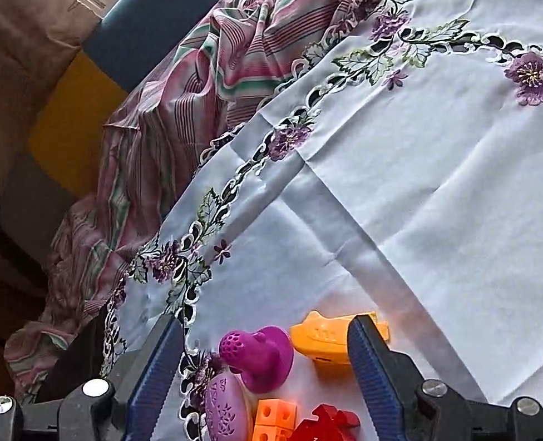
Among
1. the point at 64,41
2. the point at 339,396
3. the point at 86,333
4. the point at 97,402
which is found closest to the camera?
the point at 97,402

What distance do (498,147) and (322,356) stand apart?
7.68 inches

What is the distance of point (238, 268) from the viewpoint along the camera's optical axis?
0.350 m

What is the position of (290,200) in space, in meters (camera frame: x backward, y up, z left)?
(-0.345, 0.020, -0.019)

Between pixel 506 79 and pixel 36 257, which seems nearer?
pixel 506 79

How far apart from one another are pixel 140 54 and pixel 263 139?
0.634m

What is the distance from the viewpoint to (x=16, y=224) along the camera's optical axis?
1019 millimetres

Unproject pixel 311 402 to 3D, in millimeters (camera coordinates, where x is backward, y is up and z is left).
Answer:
(-214, -127, -28)

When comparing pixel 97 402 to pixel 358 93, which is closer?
pixel 97 402

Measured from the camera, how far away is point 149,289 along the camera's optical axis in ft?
1.494

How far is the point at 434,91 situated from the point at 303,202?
168mm

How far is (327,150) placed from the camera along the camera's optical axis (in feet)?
1.122

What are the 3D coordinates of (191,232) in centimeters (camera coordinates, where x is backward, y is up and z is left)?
(-45.3, -1.6, 10.9)

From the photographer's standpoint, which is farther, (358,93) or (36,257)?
(36,257)

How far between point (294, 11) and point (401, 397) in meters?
0.522

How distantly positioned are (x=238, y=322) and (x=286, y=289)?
0.059 meters

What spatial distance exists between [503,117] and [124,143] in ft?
2.434

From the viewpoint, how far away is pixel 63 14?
73.1 cm

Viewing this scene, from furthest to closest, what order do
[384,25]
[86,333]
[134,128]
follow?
[134,128], [86,333], [384,25]

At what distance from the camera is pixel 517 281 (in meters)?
0.158

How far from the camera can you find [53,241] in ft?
2.988

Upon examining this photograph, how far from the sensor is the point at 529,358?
13.1cm

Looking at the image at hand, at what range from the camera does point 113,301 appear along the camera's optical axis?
20.83 inches
